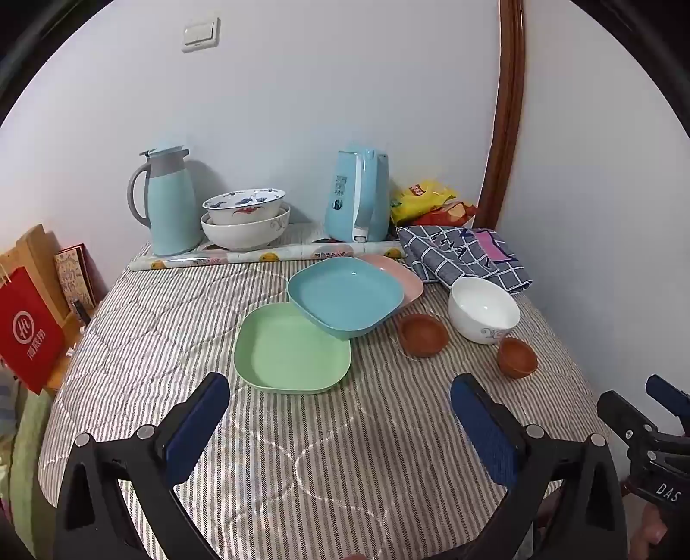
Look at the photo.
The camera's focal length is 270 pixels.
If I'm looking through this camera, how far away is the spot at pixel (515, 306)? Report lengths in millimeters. 362 mm
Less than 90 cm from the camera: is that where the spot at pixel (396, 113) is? yes
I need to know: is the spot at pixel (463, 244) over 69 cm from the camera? no
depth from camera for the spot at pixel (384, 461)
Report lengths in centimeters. 23.7 cm
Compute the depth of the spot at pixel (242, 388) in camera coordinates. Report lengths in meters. 0.294 m
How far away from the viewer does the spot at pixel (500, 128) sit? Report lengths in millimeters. 539 mm
